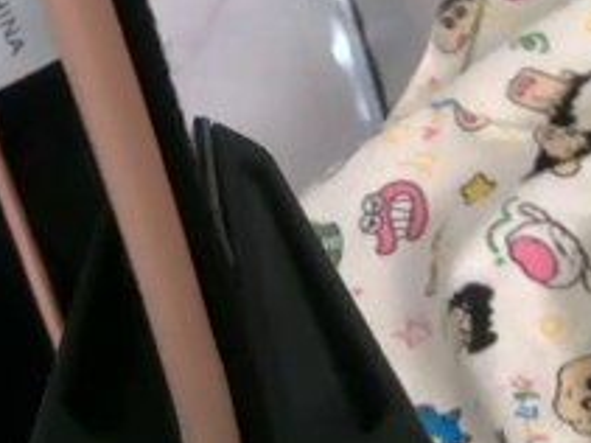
(1) Please give distance of the spot at pixel (522, 43) from the spot at pixel (471, 197). Measure in centimeters. Round it.
Solution: 11 centimeters
(2) Please give distance of the spot at pixel (485, 393) from the spot at pixel (225, 23). Measure in centimeters. Round it.
Solution: 104 centimeters
(3) Please give distance of the spot at pixel (443, 158) from the spot at pixel (267, 35). Measure in centimeters. Round it.
Solution: 88 centimeters
(4) Find the distance between the spot at pixel (443, 158) and the camera. Measure in centimeters. Round it.
Solution: 65 centimeters
